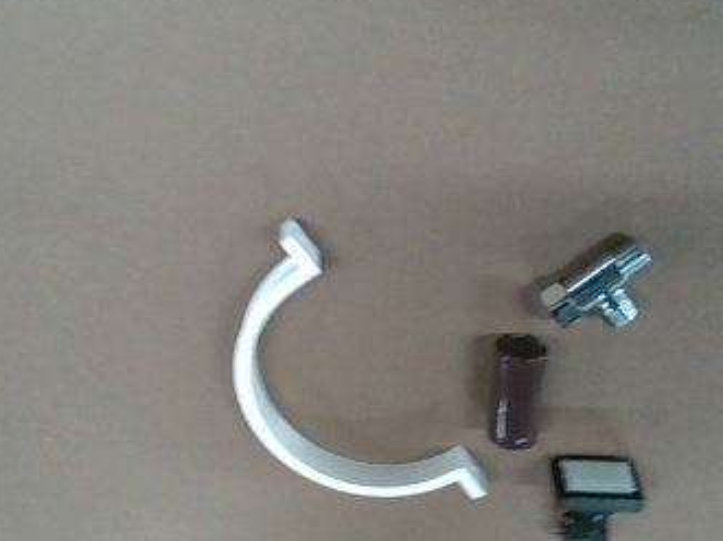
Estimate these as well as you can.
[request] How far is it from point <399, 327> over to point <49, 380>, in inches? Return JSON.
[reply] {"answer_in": 8.4}
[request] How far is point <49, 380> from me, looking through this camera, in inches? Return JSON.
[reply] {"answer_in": 19.9}
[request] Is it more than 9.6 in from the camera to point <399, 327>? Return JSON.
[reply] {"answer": true}
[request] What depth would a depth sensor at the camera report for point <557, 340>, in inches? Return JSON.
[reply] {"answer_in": 19.1}
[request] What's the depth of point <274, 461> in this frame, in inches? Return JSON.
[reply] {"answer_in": 20.6}
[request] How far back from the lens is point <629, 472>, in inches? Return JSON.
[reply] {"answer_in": 19.8}
